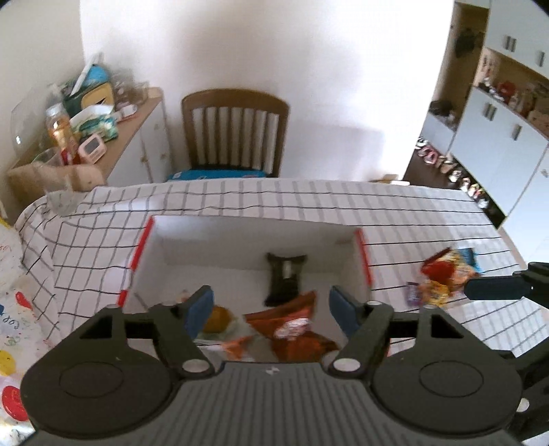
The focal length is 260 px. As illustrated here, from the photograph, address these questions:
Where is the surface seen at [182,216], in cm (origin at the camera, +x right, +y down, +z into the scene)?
(-11.3, -1.5, 31.1)

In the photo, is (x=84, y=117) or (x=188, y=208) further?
(x=84, y=117)

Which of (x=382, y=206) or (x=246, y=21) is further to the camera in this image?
(x=246, y=21)

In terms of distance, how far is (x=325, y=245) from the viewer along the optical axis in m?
0.339

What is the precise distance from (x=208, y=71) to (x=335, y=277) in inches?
35.68

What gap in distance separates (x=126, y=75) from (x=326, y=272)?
1043 millimetres

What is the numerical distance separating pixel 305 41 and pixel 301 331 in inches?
39.37

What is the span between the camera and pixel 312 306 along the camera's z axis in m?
0.273

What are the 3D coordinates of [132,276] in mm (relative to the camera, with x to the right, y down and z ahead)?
(-153, 52, 249)

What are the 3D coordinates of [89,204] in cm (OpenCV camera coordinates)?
(-39.3, -5.2, 45.1)

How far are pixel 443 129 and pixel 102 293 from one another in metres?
2.952

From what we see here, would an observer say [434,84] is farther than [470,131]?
No

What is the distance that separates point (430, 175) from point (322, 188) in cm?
213.3

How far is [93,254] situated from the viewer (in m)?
0.373

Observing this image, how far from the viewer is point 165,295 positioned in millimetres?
337

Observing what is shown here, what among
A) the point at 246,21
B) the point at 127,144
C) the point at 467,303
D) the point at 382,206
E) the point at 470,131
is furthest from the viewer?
the point at 470,131

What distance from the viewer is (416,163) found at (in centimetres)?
219.6

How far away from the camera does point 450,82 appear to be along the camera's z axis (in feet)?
6.706

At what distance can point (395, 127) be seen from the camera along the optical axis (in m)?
1.108

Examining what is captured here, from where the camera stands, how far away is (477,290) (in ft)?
0.441

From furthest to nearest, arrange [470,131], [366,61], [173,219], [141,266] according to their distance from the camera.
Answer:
[470,131] > [366,61] > [173,219] > [141,266]

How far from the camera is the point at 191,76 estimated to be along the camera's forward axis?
0.855 metres

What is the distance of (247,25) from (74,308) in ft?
3.285
